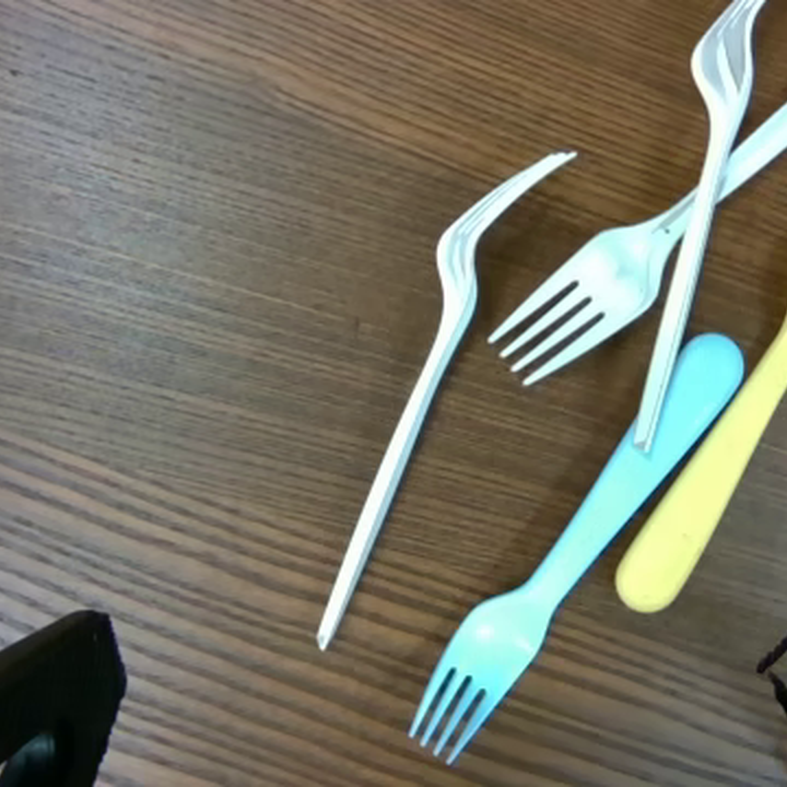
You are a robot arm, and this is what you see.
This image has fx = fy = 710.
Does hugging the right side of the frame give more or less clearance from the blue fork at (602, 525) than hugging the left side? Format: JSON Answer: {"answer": "less"}
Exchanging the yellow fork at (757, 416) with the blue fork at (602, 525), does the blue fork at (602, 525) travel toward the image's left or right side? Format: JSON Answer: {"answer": "right"}
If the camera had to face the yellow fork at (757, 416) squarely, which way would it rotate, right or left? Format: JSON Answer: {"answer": "right"}
